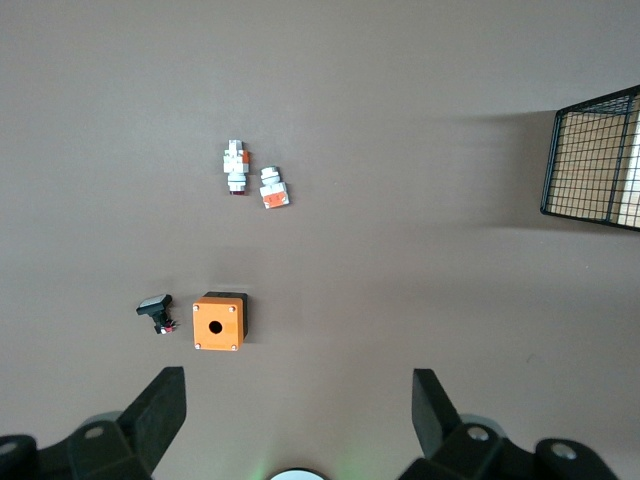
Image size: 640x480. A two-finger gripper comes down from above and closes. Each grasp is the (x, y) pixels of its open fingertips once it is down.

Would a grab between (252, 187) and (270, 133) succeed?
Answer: No

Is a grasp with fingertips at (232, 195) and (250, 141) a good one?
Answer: Yes

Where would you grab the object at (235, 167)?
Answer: [[223, 166], [254, 167]]

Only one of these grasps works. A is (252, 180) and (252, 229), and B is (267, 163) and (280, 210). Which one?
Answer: B

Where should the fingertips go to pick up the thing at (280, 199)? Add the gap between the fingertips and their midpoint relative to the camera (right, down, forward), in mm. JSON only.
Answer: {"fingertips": [[257, 191], [292, 182]], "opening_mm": 58, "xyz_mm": [-78, -92, 621]}

